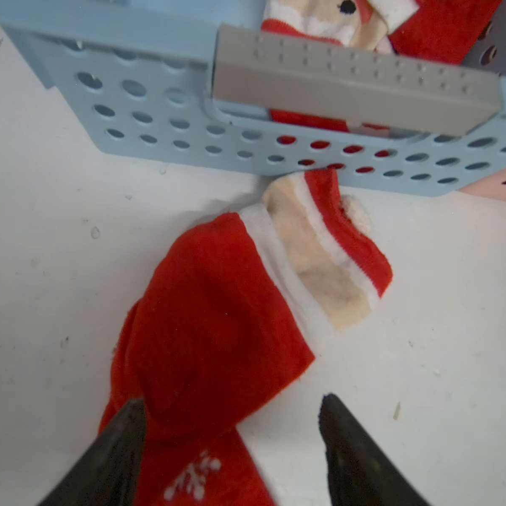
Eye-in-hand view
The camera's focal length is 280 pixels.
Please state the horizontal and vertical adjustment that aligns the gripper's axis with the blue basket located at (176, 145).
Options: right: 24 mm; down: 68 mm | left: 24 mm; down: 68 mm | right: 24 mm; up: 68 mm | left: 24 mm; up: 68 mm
left: 24 mm; up: 68 mm
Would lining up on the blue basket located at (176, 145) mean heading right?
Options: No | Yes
No
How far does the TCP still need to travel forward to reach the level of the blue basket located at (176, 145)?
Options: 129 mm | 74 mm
74 mm
